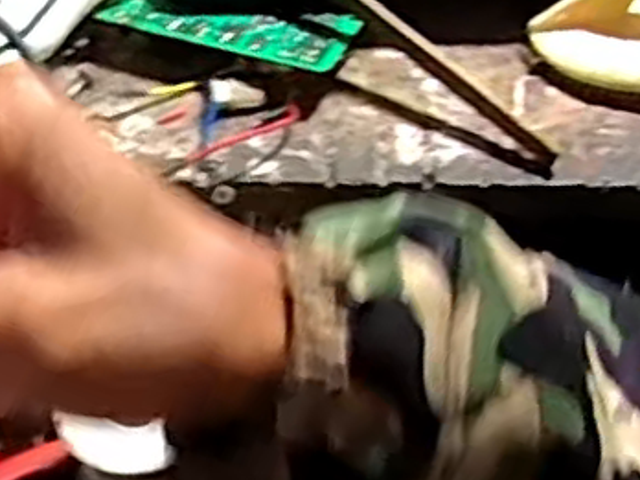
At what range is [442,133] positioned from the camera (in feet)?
1.56

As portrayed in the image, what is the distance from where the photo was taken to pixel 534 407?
0.30 meters

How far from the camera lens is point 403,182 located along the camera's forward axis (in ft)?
1.51

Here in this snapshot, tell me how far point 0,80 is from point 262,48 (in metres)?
0.25

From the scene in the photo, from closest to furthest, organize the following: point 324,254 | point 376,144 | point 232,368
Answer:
point 232,368 < point 324,254 < point 376,144

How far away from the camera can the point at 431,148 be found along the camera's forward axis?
0.47 meters

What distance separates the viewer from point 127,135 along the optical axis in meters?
0.48

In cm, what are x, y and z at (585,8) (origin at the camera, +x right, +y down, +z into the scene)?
(11.9, -10.4, 49.6)

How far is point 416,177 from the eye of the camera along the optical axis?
0.46 metres

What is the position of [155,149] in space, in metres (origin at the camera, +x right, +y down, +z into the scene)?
(-0.069, -0.038, 0.469)

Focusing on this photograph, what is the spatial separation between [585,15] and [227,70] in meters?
0.16

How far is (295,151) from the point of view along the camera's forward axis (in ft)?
1.54

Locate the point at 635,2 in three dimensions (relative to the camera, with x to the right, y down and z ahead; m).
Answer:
(0.141, -0.106, 0.492)

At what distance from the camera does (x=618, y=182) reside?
0.46 m

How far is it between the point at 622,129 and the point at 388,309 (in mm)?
246

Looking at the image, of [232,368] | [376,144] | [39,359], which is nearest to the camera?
[39,359]

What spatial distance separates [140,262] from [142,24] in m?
0.27

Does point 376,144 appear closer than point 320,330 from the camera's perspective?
No

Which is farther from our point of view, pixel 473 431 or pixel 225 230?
pixel 473 431

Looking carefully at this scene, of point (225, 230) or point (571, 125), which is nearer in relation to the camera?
point (225, 230)

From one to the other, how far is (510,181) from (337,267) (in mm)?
195

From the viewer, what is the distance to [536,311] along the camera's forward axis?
31.4 centimetres

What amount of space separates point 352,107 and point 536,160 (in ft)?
0.27
